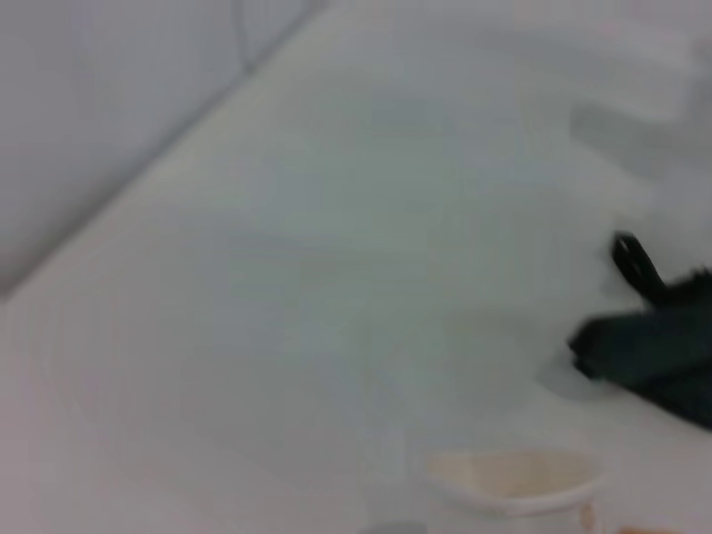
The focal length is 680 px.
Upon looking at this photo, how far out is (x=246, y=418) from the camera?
33.6 centimetres

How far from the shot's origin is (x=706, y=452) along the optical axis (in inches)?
12.73

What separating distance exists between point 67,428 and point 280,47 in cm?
38.1

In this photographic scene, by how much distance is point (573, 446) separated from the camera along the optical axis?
1.068ft

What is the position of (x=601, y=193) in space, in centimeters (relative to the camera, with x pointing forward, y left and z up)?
(45.5, -16.8, 5.1)

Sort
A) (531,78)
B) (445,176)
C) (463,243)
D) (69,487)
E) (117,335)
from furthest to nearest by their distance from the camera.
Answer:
(531,78) → (445,176) → (463,243) → (117,335) → (69,487)

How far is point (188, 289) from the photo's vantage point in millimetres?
395

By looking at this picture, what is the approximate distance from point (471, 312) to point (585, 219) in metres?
0.113

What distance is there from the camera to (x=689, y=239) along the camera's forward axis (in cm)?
42.4

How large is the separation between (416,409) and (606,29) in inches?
17.27

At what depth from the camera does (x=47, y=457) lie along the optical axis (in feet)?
1.055

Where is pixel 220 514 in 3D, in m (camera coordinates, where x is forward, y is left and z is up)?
(0.302, 0.057, -0.108)

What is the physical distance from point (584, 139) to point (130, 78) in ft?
1.043

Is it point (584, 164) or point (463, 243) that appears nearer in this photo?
point (463, 243)

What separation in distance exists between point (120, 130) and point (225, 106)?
103 millimetres

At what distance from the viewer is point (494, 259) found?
0.412 metres

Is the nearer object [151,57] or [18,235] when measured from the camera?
[18,235]

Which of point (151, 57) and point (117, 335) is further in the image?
point (151, 57)

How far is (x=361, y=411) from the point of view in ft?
1.110

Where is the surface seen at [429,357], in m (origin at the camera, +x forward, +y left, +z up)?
(0.361, -0.043, -0.047)

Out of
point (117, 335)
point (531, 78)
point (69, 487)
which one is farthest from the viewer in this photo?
point (531, 78)

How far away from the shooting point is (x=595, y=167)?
0.474m

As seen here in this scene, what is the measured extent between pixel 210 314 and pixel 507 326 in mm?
166
